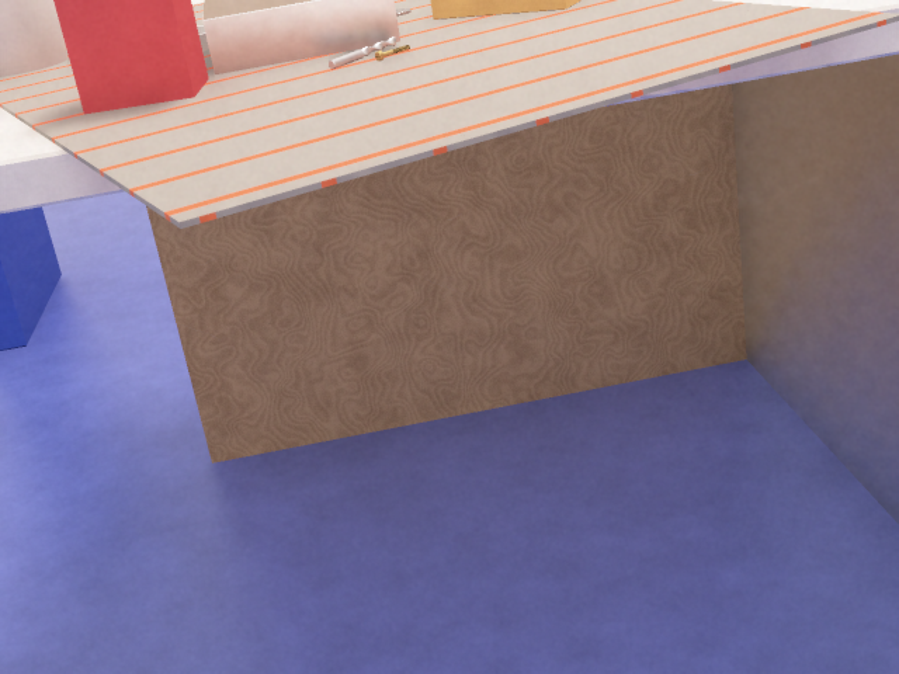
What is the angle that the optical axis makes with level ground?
about 23°
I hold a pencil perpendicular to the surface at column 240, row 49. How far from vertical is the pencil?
about 90°
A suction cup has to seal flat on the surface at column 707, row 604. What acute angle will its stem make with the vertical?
about 0°
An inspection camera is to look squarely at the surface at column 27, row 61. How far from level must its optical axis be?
about 8°
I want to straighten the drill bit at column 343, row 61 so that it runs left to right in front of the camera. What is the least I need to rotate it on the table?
about 55°
